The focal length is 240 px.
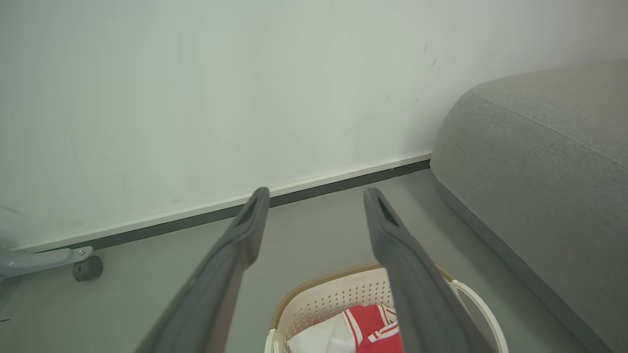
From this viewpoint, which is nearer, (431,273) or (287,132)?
(431,273)

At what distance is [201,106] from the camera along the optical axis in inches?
20.03

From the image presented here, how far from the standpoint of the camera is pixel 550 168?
36.5 cm

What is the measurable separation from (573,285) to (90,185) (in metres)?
0.98

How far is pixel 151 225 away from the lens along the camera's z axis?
640 millimetres

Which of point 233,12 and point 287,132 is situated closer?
point 233,12

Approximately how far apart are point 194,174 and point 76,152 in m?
0.24

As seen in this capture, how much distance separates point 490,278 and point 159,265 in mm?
801

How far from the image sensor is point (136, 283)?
56.0 cm

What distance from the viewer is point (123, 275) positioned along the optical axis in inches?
22.73

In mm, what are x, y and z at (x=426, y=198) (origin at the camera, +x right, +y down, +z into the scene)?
(328, 38, 712)

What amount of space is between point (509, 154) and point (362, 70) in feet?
1.15

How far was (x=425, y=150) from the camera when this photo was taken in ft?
2.49

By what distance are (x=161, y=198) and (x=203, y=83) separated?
0.33 meters

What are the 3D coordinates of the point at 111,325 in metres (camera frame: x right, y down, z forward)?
(-0.453, 0.306, 0.488)

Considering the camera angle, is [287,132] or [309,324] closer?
[309,324]

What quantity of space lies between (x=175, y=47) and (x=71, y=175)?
38.5 centimetres

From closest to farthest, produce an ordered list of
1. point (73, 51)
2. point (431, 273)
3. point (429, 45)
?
point (431, 273), point (73, 51), point (429, 45)

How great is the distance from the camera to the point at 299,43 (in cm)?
49.0

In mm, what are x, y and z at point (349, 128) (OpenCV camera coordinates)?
(86, -157, 638)

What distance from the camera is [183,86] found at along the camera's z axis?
47.7 centimetres

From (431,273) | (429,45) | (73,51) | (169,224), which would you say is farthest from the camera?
(169,224)

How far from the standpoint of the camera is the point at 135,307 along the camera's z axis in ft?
1.70
